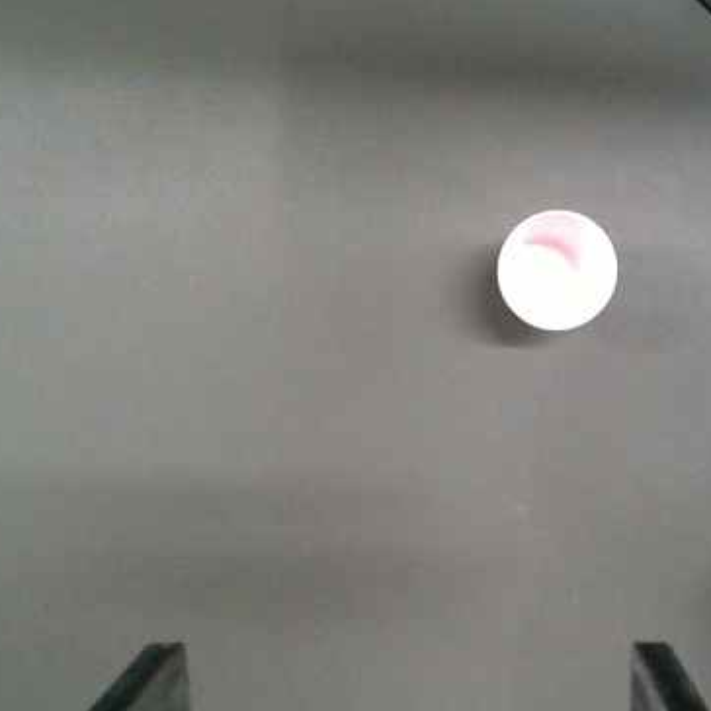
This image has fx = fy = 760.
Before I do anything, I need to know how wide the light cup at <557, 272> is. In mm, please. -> About 86 millimeters across.
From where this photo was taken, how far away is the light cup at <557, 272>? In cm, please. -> Around 56.3 centimeters.
